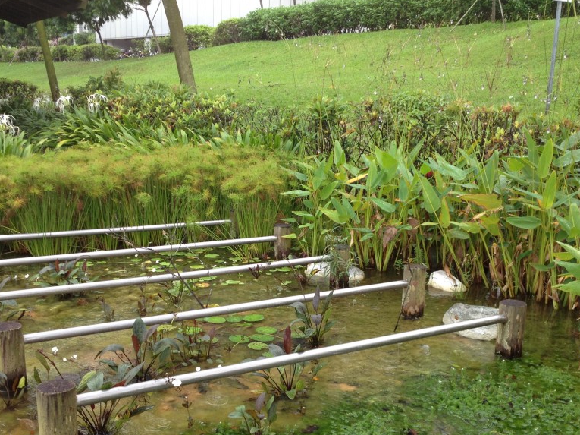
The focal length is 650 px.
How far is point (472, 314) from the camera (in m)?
3.828
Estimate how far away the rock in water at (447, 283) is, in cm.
451.6
